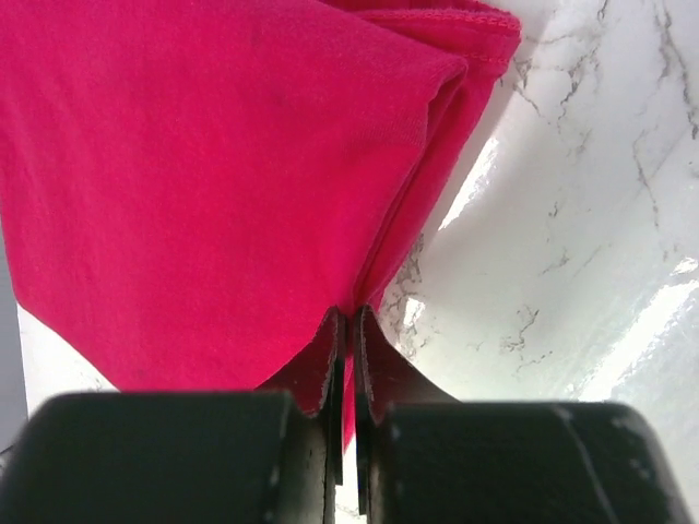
Input: please estimate depth for the spot at pixel (85, 241)
Output: Roughly 229 mm.
Input: Give the depth of the spot at pixel (405, 139) relative to the camera.
Output: Roughly 122 mm.
Input: From the spot at pixel (423, 178), how far is the spot at pixel (223, 201)?
Output: Roughly 87 mm.
Input: does the camera sit more than 90 mm from the spot at pixel (345, 66)
True or false?
Output: True.
